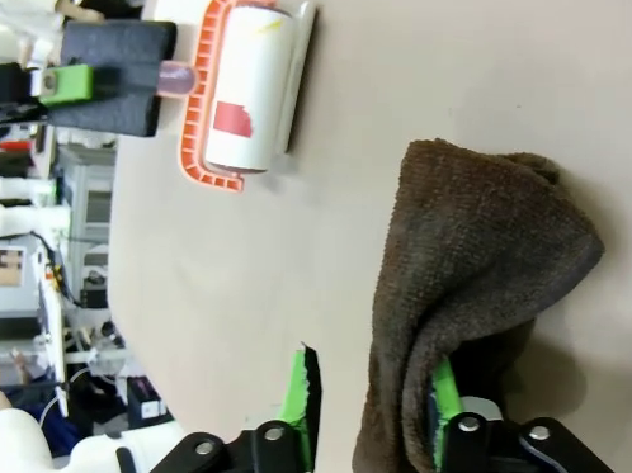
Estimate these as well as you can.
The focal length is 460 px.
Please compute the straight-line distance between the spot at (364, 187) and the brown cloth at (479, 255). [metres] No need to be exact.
0.14m
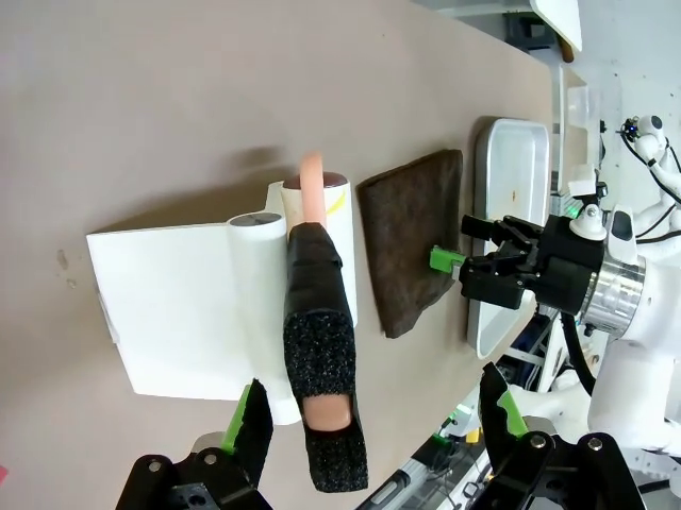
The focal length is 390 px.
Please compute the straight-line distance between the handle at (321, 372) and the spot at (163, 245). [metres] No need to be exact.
0.11m
